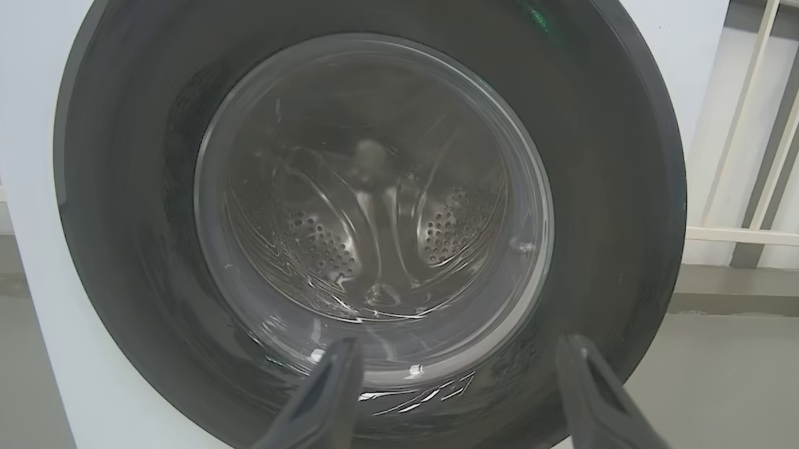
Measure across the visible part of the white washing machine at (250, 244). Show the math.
True size ≈ 53.0 cm
Edge pixels: (19, 244), (681, 244)
Apparent size = 681 - 19 = 662 px
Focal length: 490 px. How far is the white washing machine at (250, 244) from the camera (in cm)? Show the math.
Depth = focal length × true size / apparent size = 490 × 53.0 / 662 = 39.2 cm
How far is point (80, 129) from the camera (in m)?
0.334
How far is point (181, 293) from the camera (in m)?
0.411
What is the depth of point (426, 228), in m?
0.473
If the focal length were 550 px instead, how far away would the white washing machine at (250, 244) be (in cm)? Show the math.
Depth = focal length × true size / apparent size = 550 × 53.0 / 662 = 44.0 cm
